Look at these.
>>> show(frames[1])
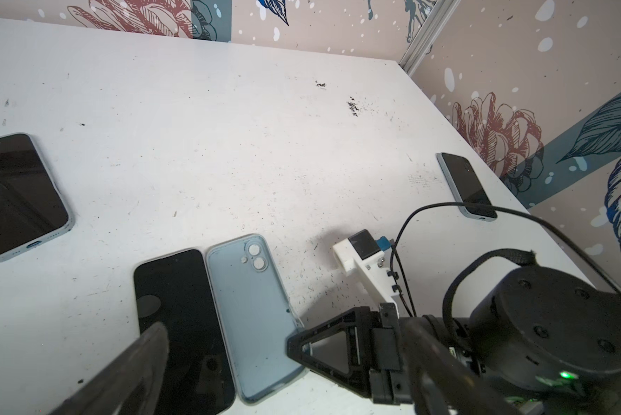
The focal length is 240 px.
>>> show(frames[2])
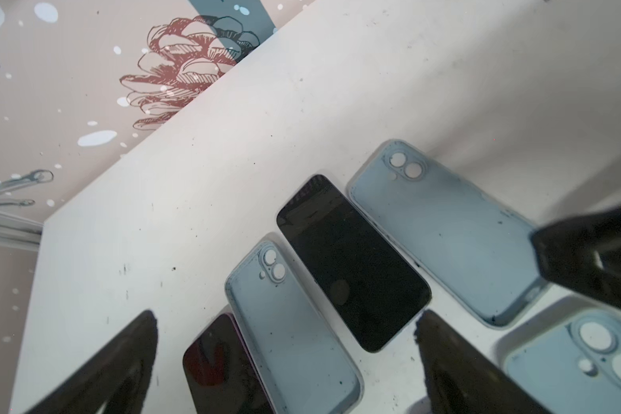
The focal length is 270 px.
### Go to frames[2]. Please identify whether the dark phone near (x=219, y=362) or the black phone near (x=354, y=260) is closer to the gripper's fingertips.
the black phone

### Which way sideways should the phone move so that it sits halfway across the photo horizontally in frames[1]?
right

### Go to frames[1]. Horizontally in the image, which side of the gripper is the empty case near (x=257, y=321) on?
left

